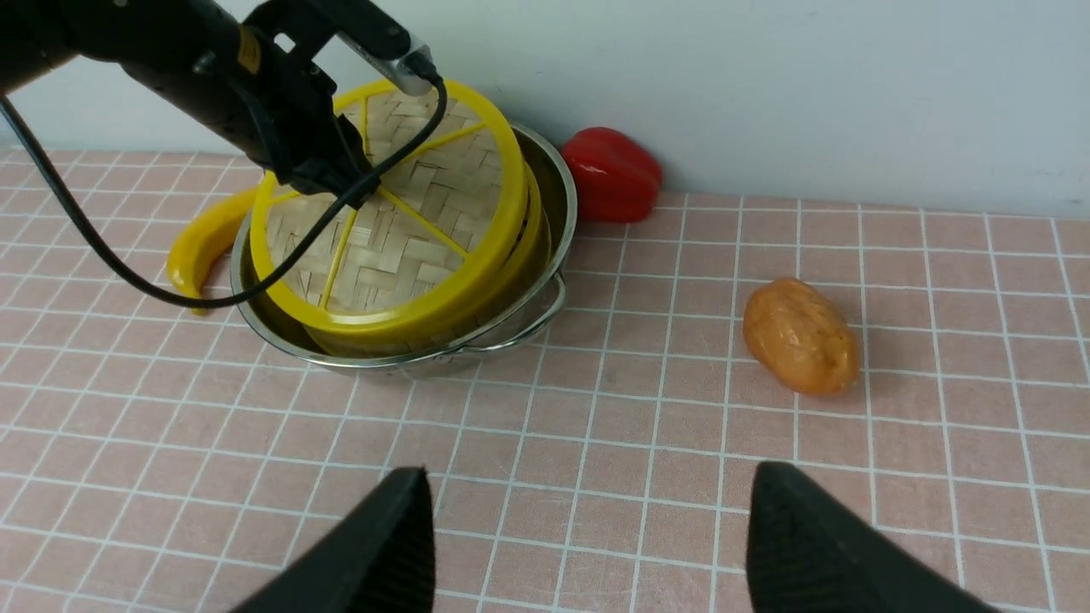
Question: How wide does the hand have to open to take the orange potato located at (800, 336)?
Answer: approx. 63 mm

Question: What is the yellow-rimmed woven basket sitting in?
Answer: The yellow-rimmed basket is sitting in a metal bowl with handles.

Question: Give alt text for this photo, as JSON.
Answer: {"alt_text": "A black robot arm reaches over a tiled counter holding a bowl, a basket and pretend food."}

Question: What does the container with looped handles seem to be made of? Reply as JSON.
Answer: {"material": "metal"}

